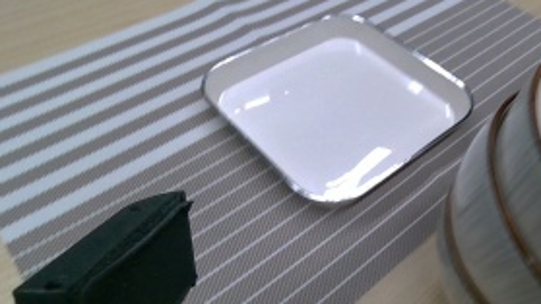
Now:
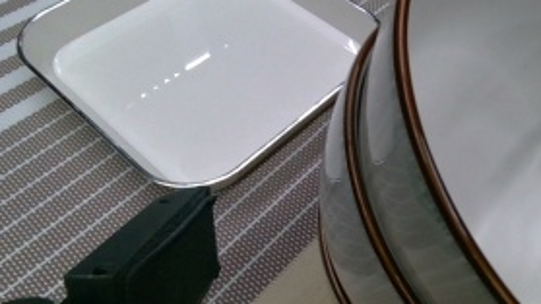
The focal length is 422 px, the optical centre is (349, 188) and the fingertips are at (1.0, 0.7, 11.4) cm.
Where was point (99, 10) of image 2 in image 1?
[254, 64]
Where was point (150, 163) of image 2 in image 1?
[293, 180]
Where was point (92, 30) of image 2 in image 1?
[248, 77]
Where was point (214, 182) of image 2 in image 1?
[344, 199]
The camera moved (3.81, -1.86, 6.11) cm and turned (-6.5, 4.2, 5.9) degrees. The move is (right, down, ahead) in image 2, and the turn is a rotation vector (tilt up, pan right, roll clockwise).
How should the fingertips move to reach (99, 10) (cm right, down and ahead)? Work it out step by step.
In image 1: (254, 64)
Lens distortion: small
Without the rotation = (254, 64) rotated by (6.5, -4.2, -5.9) degrees = (201, 20)
Shift in x = 201 − 99 = 102 px
Pixels from centre = 201 − 349 = -148 px
Depth = (focal length × move right − pixels from centre × move ahead) ÷ shift = (422 × 3.81 − (-148) × 6.11) ÷ 102 = (1607.82 − (-904.28)) ÷ 102 = 2512.1 ÷ 102 = 24.6 cm
Right of the camera ≈ -14.7 cm
Down from the camera ≈ -10.5 cm
From the fingertips = (right, down, depth) − fingertips = (-14.7, -10.5, 24.6) − (1.0, 0.7, 11.4) = (-15.7, -11.2, 13.2) cm
Between the fingers? no
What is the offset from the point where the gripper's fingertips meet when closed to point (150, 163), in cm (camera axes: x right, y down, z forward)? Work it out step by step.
In image 1: (293, 180)
Lens distortion: small
Without the rotation = (293, 180) rotated by (6.5, -4.2, -5.9) degrees = (258, 139)
Shift in x = 258 − 150 = 108 px
Pixels from centre = 258 − 349 = -91 px
Depth = (focal length × move right − pixels from centre × move ahead) ÷ shift = (422 × 3.81 − (-91) × 6.11) ÷ 108 = (1607.82 − (-556.01)) ÷ 108 = 2163.83 ÷ 108 = 20.0 cm
Right of the camera = (x − centre x) × depth ÷ focal length = (150 − 349) × 20.0 ÷ 422 = -9.4 cm
Down from the camera = (y − centre y) × depth ÷ focal length = (163 − 188) × 20.0 ÷ 422 = -1.2 cm
From the fingertips = (right, down, depth) − fingertips = (-9.4, -1.2, 20.0) − (1.0, 0.7, 11.4) = (-10.4, -1.9, 8.6) cm
Between the fingers? no
